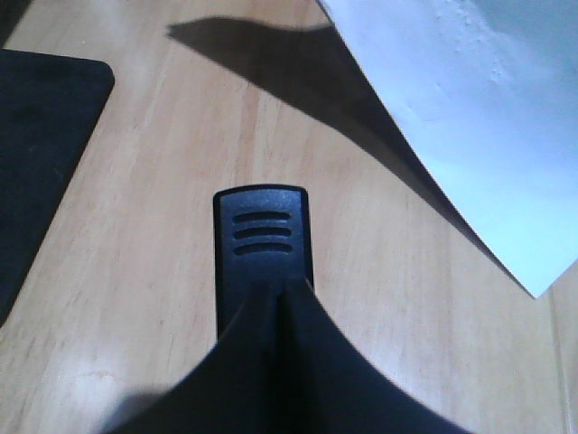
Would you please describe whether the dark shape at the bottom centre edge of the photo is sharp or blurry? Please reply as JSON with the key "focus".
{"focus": "blurry"}
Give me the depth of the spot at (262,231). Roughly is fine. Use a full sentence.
Measured from the camera, the spot at (262,231) is 14 cm away.
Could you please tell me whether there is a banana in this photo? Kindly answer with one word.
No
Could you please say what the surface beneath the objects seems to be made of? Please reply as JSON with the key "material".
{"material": "wood"}
